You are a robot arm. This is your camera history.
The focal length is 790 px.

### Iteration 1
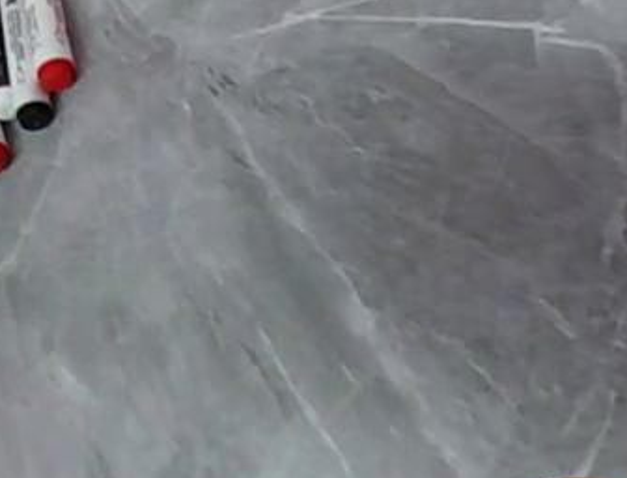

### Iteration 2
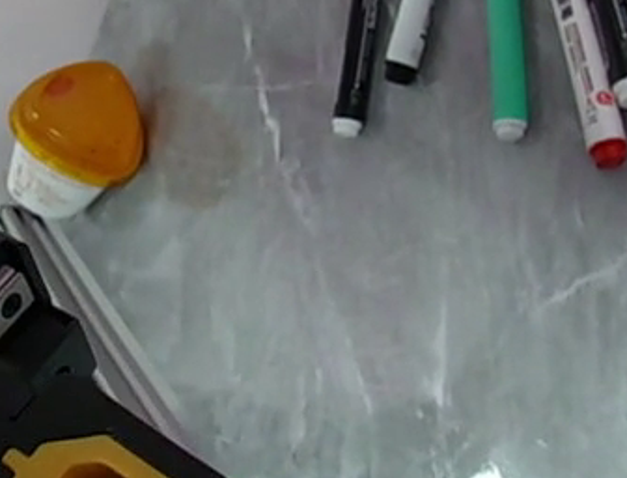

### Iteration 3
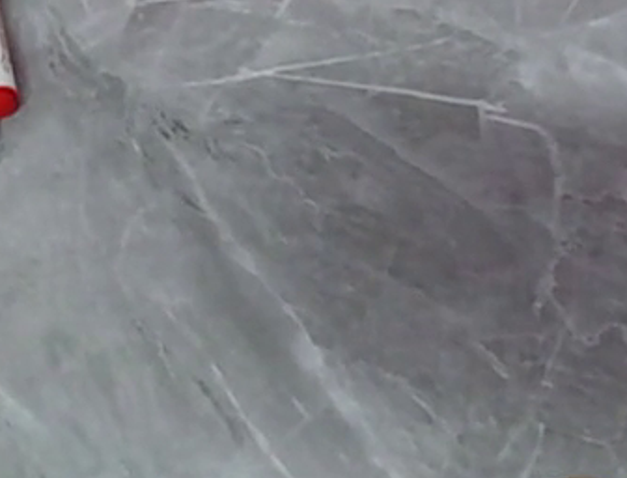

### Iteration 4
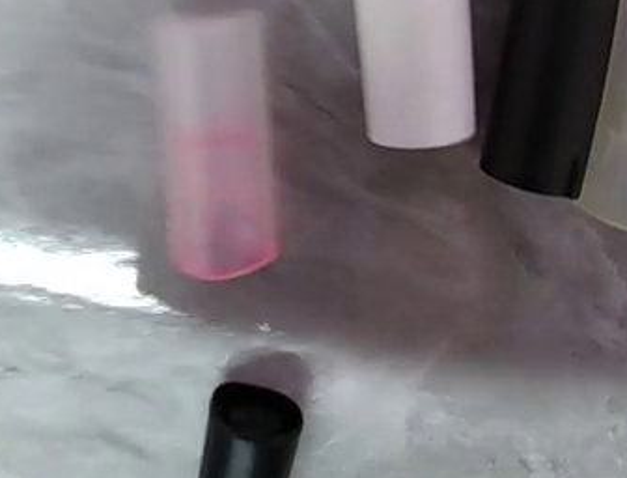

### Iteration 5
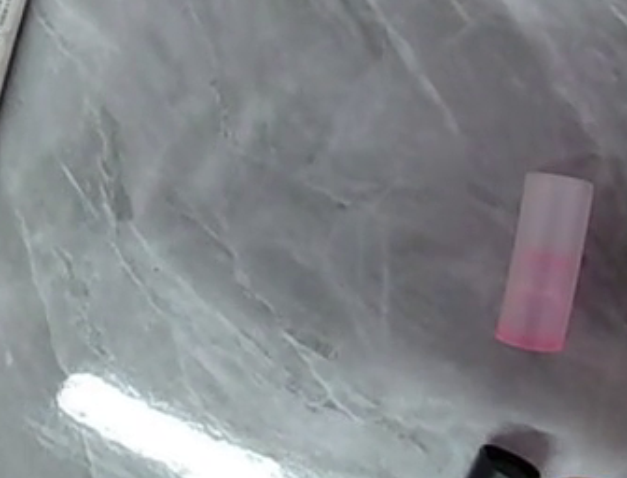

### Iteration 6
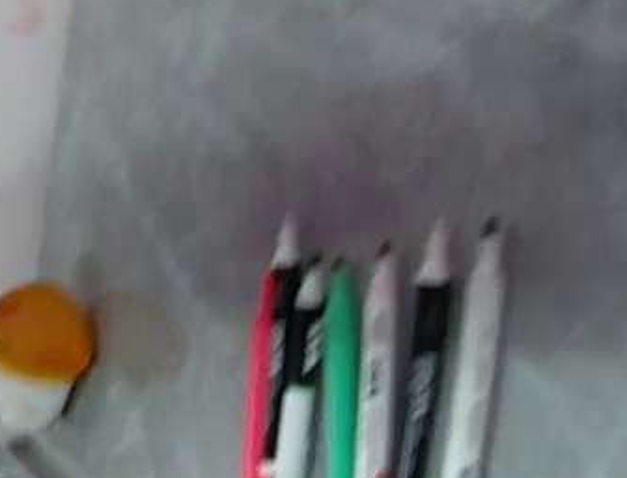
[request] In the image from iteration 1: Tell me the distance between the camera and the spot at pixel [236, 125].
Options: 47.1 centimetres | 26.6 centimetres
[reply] 26.6 centimetres
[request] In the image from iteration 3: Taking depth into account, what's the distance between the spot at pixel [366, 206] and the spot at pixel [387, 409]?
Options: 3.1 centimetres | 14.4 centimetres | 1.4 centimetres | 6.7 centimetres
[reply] 6.7 centimetres
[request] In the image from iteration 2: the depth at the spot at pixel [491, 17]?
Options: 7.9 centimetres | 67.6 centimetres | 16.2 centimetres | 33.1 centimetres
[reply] 33.1 centimetres
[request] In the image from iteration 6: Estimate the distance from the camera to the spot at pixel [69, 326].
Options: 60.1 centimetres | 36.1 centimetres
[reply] 60.1 centimetres
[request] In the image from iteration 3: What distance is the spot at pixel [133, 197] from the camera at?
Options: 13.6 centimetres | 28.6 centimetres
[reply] 28.6 centimetres
